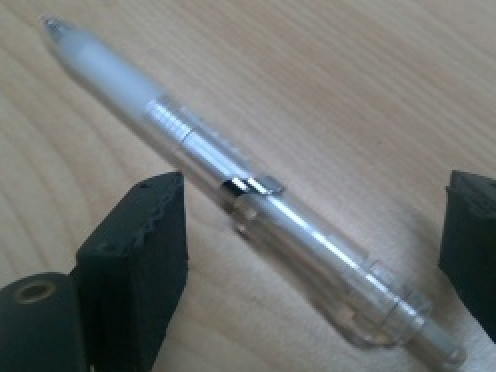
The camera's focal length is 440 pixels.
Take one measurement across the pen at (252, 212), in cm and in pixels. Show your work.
Real size: about 13.9 cm
Edges: (58, 59), (446, 365)
Apparent size = sqrt((446 - 58)^2 + (365 - 59)^2) = 494 px
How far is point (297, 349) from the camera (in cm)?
10.0
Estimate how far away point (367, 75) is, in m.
0.13
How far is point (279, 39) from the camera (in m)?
0.14
